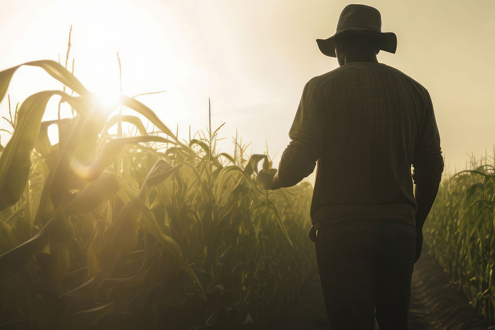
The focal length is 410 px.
Prompt: How far from the camera would you say the long-sleeved shirt @ <364, 143> is? (in cm)
Response: About 159 cm.

Prompt: I'd like to know the width of the long-sleeved shirt @ <364, 143>. (in cm)
Response: About 61 cm.

Prompt: I'd like the distance from the camera to the wide-brim hat @ <359, 25>. (in cm)
Response: About 168 cm.

